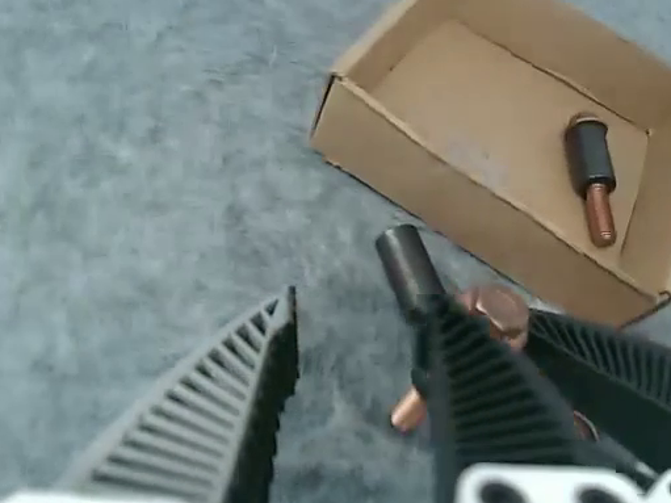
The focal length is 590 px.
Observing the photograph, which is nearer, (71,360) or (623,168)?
(71,360)

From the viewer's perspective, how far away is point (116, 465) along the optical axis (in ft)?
0.276

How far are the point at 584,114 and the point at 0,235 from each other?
0.875 ft

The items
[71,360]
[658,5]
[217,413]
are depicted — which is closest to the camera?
[217,413]

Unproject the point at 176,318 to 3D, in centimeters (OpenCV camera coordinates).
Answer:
(-5.4, 2.3, 20.7)

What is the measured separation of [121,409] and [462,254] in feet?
0.476

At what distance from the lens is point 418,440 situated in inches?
7.87

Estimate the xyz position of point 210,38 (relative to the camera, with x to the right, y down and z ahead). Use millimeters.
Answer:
(-62, -106, 296)

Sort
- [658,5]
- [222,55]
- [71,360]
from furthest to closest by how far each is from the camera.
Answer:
[658,5], [222,55], [71,360]

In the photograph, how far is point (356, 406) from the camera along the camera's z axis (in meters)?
0.201

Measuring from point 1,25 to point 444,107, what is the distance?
21.0 centimetres

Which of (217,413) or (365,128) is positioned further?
(365,128)

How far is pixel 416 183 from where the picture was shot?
9.53 inches

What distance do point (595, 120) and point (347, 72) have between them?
0.139 meters

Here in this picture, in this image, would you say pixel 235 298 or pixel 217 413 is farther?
pixel 235 298

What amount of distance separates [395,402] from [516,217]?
0.274 feet

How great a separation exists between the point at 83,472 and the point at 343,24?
0.291m

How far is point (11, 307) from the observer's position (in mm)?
199

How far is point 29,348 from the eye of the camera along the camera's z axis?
192mm

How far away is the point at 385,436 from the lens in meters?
0.198

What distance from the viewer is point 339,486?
18.6cm

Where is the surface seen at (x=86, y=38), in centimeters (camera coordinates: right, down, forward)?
(-11.5, -9.9, 27.8)

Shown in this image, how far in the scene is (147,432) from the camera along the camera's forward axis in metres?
0.090
